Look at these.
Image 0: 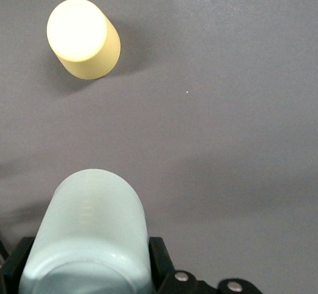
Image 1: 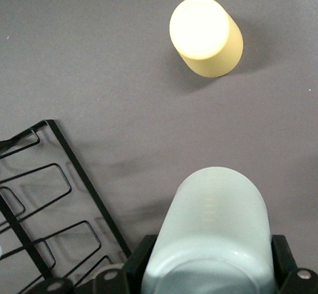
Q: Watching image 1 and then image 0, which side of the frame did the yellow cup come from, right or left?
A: right
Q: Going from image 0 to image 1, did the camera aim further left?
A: yes
